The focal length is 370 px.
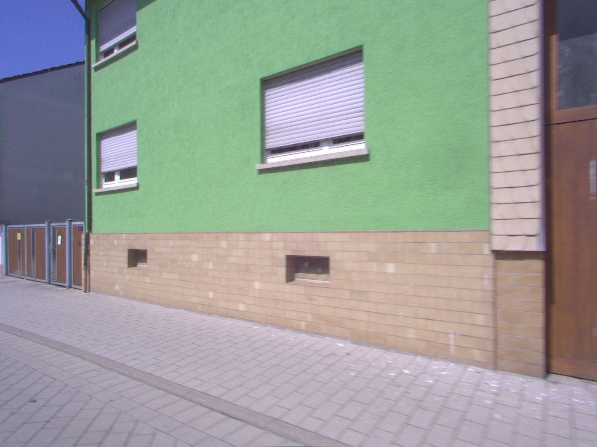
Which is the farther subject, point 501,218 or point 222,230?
point 222,230

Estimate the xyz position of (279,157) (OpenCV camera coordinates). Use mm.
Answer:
(-302, -1003, 5763)

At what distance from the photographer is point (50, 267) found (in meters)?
10.4

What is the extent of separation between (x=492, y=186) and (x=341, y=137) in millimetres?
2022

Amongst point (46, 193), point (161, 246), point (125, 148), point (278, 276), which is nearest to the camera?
point (278, 276)

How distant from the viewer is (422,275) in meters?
4.25

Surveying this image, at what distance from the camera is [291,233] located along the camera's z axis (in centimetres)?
536

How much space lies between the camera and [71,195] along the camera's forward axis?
1483cm

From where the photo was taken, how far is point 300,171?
533cm

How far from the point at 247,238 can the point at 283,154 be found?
4.59 ft

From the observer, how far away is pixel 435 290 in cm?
414

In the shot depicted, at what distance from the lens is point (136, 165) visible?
8.04 m

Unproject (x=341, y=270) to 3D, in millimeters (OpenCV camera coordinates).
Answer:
(565, 603, 4854)

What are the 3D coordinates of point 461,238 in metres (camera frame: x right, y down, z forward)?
(1.78, 0.16, 4.03)

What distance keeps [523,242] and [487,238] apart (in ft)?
1.07

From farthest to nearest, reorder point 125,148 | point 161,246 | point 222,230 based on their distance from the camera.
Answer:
point 125,148
point 161,246
point 222,230

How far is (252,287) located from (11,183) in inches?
490

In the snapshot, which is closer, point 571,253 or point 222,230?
point 571,253

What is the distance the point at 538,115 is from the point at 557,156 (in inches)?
20.3

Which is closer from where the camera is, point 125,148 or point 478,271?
point 478,271

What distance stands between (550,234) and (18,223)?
16.1 metres

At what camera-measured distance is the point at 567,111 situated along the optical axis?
12.4 ft

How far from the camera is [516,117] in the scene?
12.3 feet
